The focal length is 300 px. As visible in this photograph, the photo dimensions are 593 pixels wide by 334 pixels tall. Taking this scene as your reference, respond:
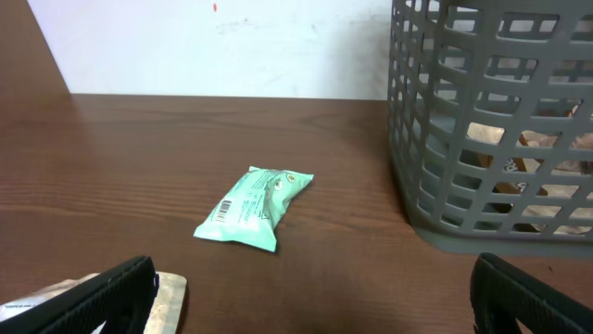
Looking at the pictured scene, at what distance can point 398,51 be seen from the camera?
1.049 ft

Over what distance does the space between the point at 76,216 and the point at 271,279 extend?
24.8 centimetres

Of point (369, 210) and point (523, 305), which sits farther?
point (369, 210)

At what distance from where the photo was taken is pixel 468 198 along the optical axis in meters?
0.235

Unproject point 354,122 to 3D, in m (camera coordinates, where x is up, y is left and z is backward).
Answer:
(0.081, -0.099, -0.529)

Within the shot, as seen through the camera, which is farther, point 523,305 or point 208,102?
point 208,102

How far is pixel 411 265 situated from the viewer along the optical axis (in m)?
0.288

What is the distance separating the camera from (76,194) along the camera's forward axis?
380 mm

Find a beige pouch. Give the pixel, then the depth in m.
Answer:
(168, 292), 0.252 m

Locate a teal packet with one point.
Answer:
(255, 209)

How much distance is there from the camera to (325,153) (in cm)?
45.0

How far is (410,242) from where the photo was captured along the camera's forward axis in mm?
311

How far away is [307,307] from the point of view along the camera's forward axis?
0.839ft

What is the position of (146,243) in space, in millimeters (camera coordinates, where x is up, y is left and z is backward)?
(-79, 159, -314)

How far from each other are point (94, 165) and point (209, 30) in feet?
1.018

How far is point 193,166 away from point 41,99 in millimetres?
423

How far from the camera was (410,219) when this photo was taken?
32.4cm

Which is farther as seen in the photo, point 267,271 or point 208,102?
point 208,102

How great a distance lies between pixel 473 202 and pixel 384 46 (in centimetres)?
39.6
